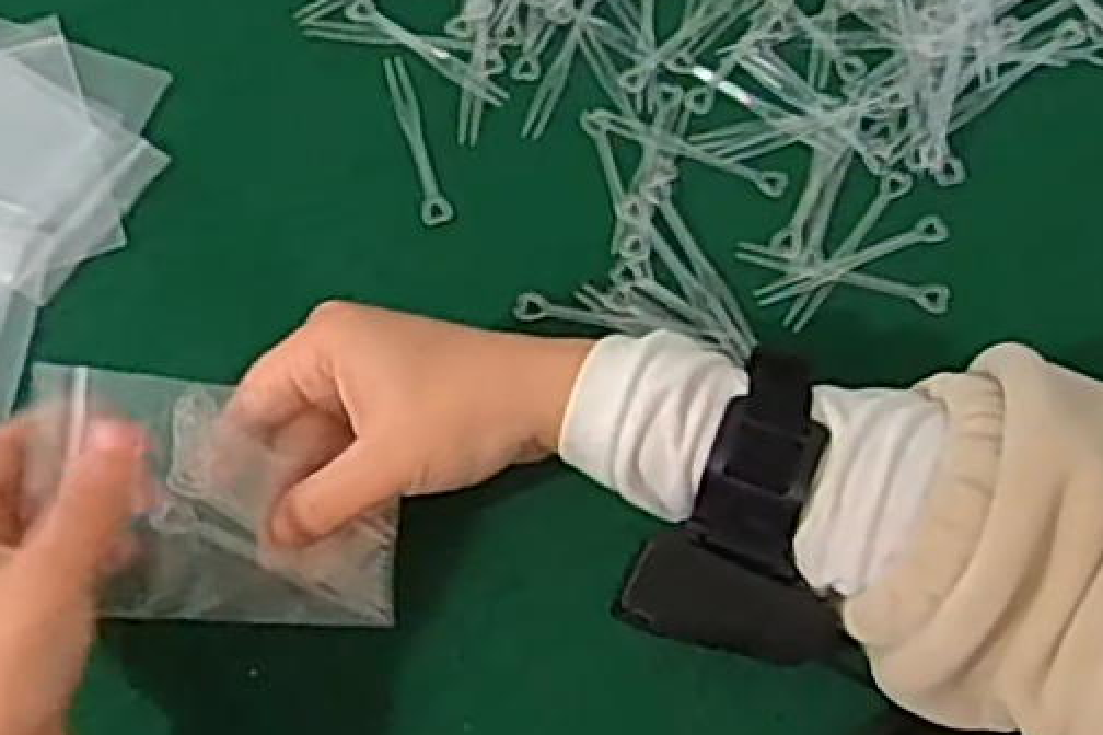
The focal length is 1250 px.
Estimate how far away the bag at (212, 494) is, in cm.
42.5
